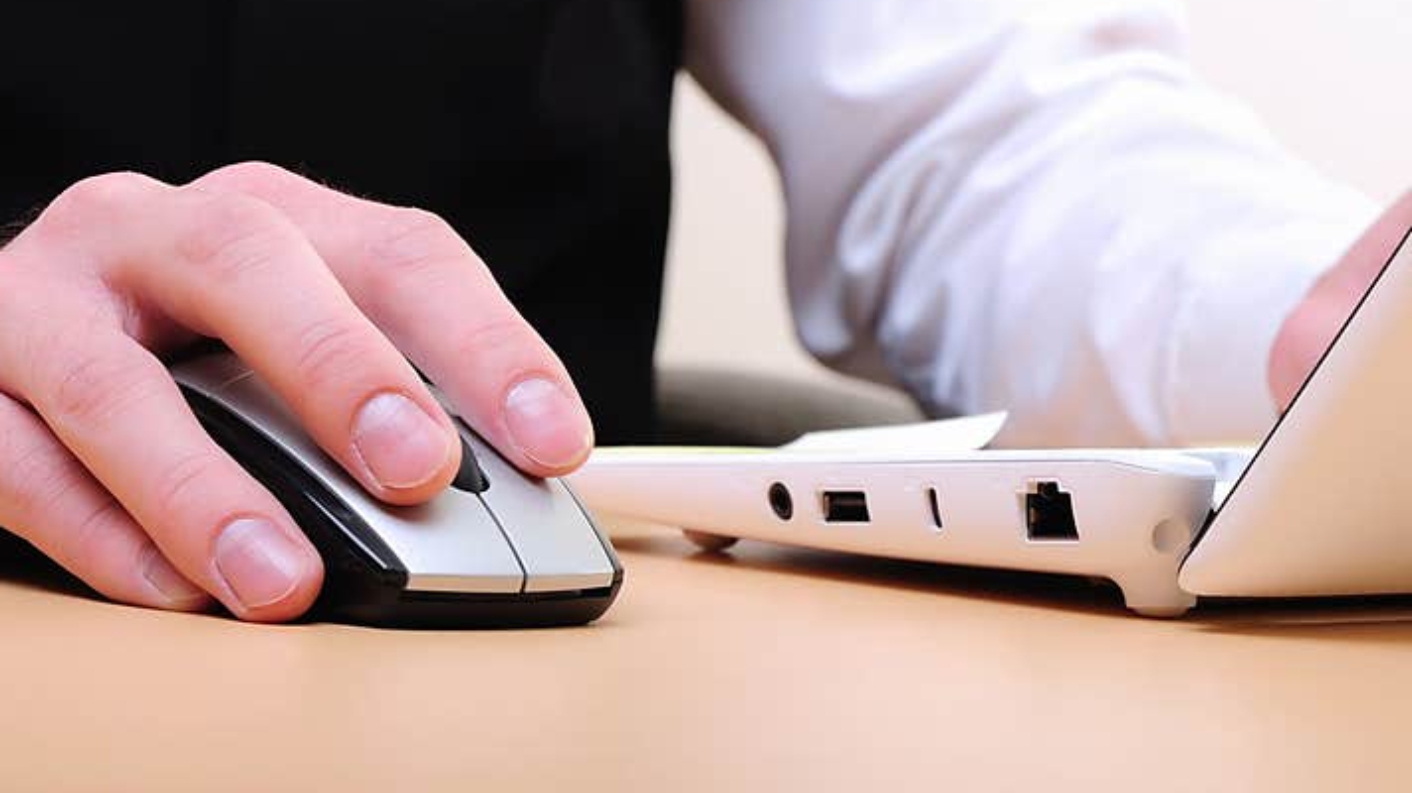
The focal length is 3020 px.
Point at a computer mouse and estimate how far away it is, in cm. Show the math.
Location: (421, 544)
Endpoints: (171, 373), (607, 607)
Apparent size = √((607 - 171)² + (607 - 373)²) = 495 px
Actual size ≈ 9.0 cm
Depth = focal length · actual size / apparent size = 3020 · 9.0 / 495 = 54.9 cm
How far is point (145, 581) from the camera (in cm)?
56.1
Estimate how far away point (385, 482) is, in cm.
53.8
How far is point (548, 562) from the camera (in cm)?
54.9
